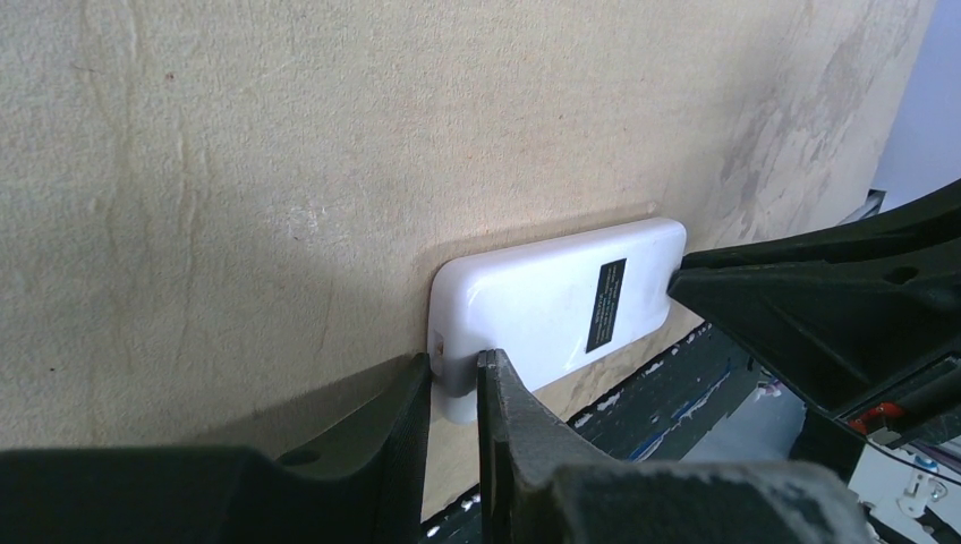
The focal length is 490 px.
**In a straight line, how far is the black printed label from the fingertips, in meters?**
About 0.07 m.

